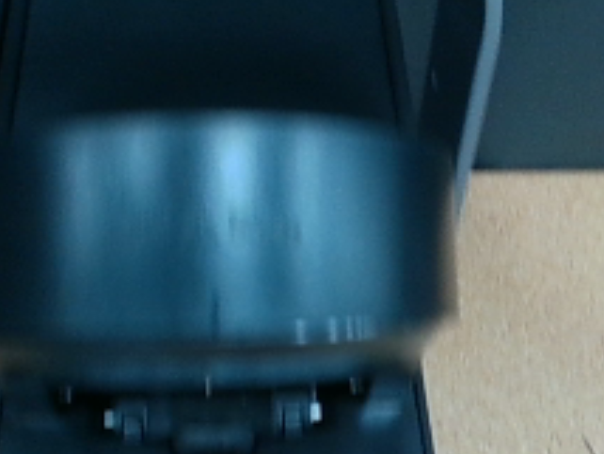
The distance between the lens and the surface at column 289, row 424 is 23.3 cm.
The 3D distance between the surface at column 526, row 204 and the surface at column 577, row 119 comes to 7.1 cm.
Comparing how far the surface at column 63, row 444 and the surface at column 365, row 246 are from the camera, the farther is the surface at column 63, row 444.
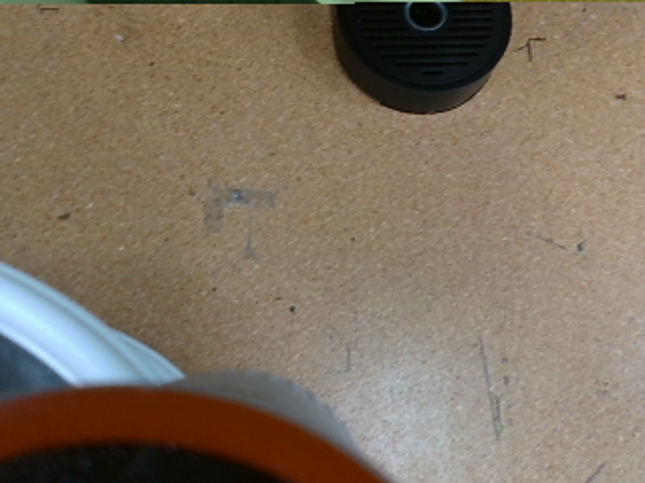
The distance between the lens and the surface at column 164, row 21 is 42.1 cm.
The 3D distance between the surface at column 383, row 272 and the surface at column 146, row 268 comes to 14.7 cm.
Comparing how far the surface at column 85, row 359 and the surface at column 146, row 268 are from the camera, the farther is the surface at column 146, row 268.
